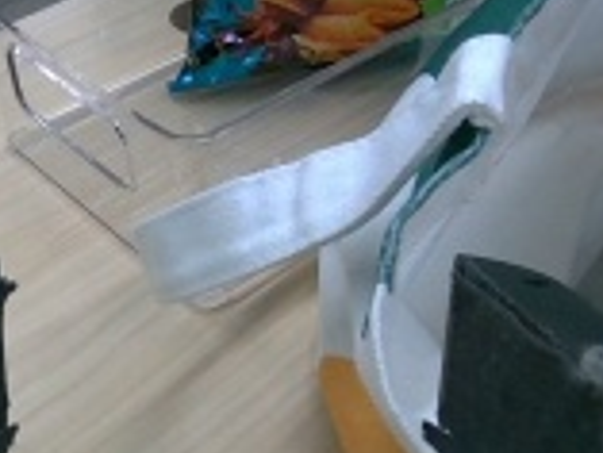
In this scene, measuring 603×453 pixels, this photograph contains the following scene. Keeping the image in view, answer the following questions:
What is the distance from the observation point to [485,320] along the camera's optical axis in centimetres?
9.8

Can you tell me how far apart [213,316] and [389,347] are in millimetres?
165

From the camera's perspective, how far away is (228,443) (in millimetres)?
269

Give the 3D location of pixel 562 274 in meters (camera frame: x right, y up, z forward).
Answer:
(0.086, -0.017, 0.300)

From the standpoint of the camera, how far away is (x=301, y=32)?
386 millimetres

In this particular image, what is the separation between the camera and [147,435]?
26.9cm

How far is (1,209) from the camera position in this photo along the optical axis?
0.350 meters

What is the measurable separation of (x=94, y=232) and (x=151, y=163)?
8.0 cm

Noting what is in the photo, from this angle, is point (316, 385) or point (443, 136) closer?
point (443, 136)

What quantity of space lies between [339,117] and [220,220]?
0.207 m

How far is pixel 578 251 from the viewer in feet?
1.008

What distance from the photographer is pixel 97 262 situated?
0.328 m

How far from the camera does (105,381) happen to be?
0.931ft

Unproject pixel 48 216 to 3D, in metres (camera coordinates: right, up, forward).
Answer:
(-0.109, 0.004, 0.347)

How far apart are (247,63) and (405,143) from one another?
0.230 meters

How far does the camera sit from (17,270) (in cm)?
32.2

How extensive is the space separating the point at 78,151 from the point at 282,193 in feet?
0.679

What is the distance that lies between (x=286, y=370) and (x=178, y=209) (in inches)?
3.94

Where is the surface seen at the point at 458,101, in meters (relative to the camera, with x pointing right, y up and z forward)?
(0.028, 0.023, 0.164)
